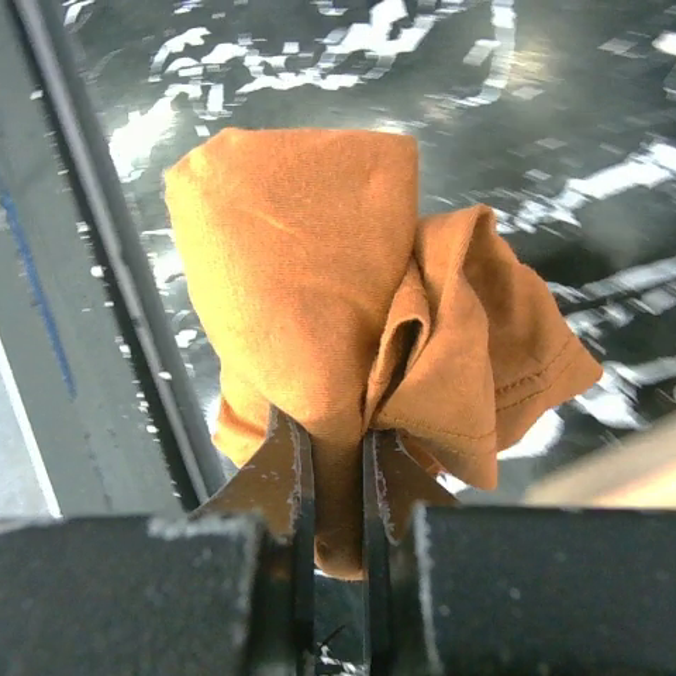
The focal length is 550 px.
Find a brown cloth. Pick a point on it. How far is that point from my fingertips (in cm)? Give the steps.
Where the fingertips would meet: at (343, 416), depth ≈ 14.9 cm
Brown cloth: at (355, 313), depth ≈ 11.1 cm
Forward = object depth − fingertip depth = 11.1 − 14.9 = -3.8 cm
Right of the fingertips ≈ 0.3 cm
Down from the fingertips ≈ -2.6 cm
Total distance = √(forward² + right² + down²) = √((-3.8)² + 0.3² + (-2.6)²) = 4.6 cm
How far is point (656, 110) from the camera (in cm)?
18.2
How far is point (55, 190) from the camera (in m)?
0.333
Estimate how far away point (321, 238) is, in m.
0.110
